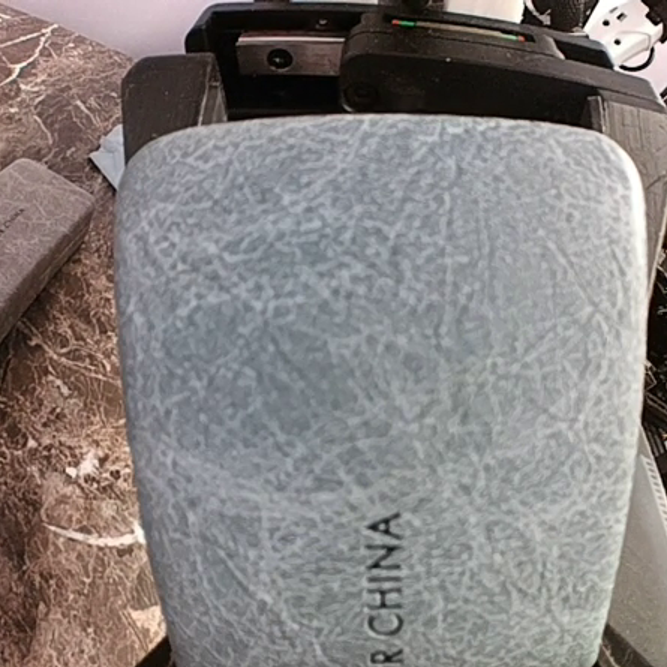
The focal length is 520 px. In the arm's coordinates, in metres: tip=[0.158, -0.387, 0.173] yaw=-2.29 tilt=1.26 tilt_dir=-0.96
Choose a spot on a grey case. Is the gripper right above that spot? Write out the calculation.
Grey case: at (384, 314)
Going straight down, the gripper lands at: (389, 634)
Error right in the image: about -0.038 m
Error up in the image: about 0.020 m
Image right, in the arm's axes = (cos(yaw), sin(yaw)) = (cos(-2.29), sin(-2.29)) = (-0.659, -0.752)
Image up, in the arm's axes = (-sin(yaw), cos(yaw)) = (0.752, -0.659)
Move = error right * image right + error up * image up = -0.038 * (-0.659, -0.752) + 0.020 * (0.752, -0.659) = (0.040, 0.015) m
New position = tip + move = (0.158, -0.387) + (0.040, 0.015) = (0.198, -0.372) m
Distance to move = sqrt(0.040^2 + 0.015^2) = 0.043 m
Lined up (within 0.02 m)? 0.043 >= 0.02, so no
